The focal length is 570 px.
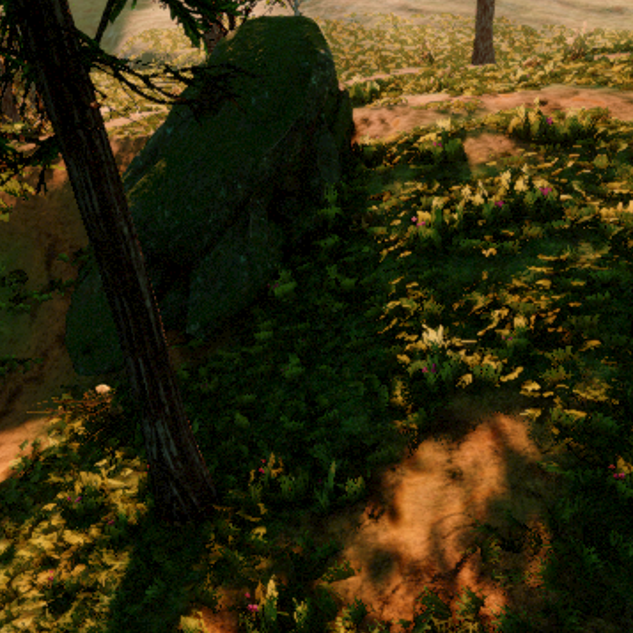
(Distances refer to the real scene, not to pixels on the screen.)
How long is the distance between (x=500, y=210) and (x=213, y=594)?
5989mm

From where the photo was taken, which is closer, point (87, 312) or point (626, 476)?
point (626, 476)

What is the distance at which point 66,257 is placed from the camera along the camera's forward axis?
10177 millimetres

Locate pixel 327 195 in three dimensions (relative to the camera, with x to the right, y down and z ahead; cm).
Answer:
(8, -181, 913)

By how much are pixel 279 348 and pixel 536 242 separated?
3.43 metres

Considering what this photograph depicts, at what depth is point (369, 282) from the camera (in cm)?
810

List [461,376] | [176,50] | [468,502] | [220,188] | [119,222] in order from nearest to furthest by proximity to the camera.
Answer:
[119,222], [468,502], [461,376], [220,188], [176,50]

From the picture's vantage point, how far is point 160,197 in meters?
9.17

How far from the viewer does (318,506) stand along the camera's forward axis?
18.0ft

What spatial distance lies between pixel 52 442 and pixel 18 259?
4.32m

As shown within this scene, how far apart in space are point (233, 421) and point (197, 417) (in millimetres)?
531

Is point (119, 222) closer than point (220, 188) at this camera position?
Yes

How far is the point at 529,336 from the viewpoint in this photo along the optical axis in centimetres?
650

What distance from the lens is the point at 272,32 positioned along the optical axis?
32.3 feet

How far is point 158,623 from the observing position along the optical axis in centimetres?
436

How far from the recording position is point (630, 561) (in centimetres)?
429

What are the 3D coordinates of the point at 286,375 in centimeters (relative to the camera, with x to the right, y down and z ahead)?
(-43, 78, 730)

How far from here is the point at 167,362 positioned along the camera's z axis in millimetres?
5302

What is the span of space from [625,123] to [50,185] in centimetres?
991

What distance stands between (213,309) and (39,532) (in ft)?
13.5

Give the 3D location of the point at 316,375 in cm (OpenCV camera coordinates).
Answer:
(-5, 78, 727)

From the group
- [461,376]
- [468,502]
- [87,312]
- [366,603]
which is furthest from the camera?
[87,312]

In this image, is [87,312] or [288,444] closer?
[288,444]
